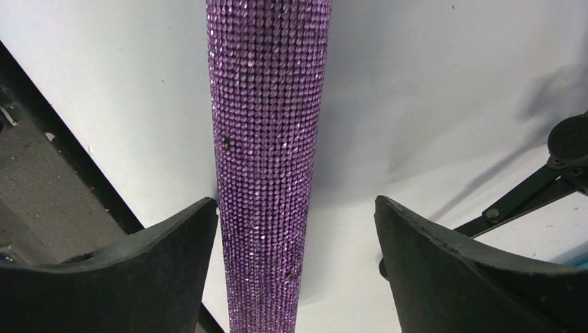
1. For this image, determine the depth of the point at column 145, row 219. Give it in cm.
Around 15.3 cm
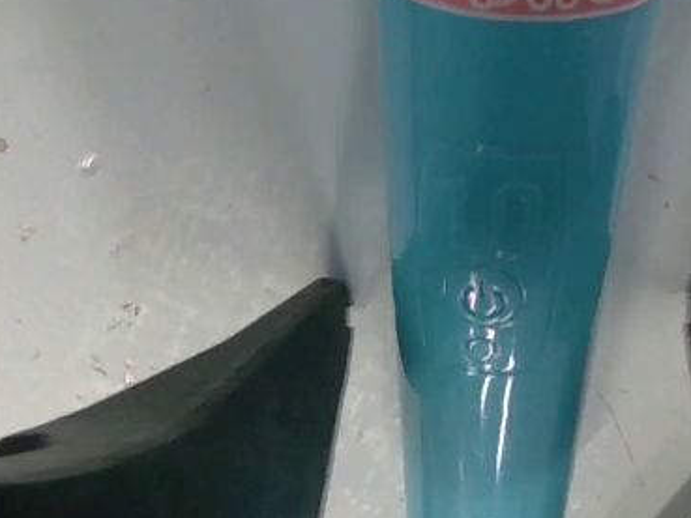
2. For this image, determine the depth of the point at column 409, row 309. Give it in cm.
Around 12.5 cm
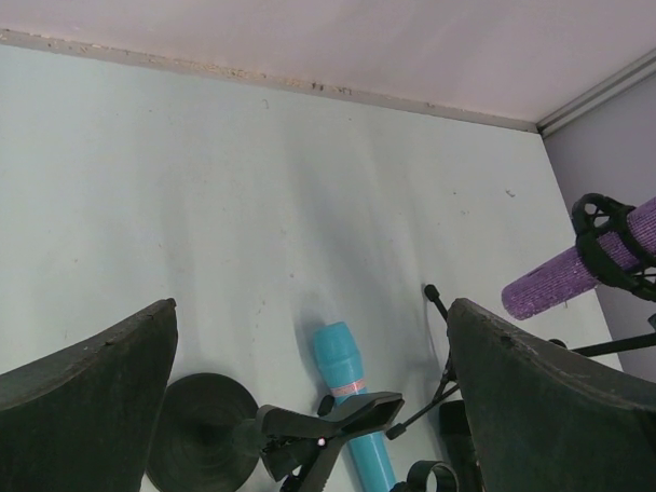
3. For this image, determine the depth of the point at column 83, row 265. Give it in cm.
Around 41.2 cm
